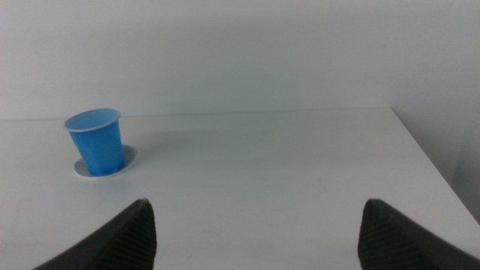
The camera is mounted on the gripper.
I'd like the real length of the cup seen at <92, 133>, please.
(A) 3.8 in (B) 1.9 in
A
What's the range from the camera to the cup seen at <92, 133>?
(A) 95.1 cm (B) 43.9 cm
B
